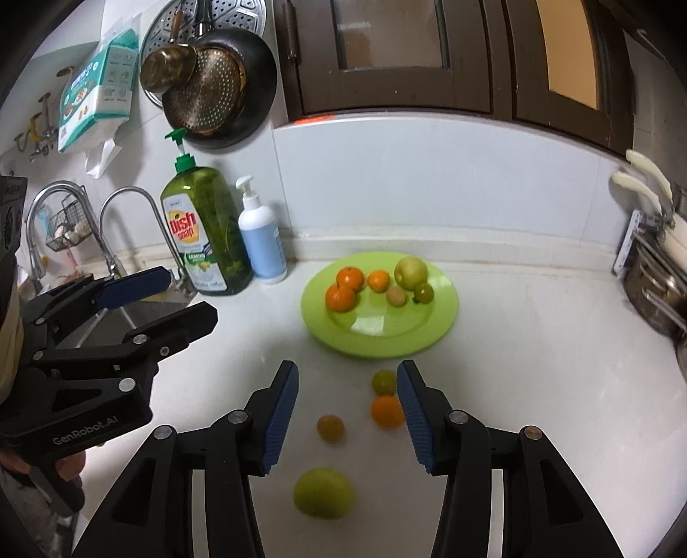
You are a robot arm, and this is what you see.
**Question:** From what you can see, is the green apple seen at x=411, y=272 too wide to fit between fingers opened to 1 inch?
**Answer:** Yep.

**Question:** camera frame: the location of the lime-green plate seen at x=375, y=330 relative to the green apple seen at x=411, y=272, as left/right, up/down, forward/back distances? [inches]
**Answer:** Left 2.1 inches, then down 3.1 inches, then back 1.0 inches.

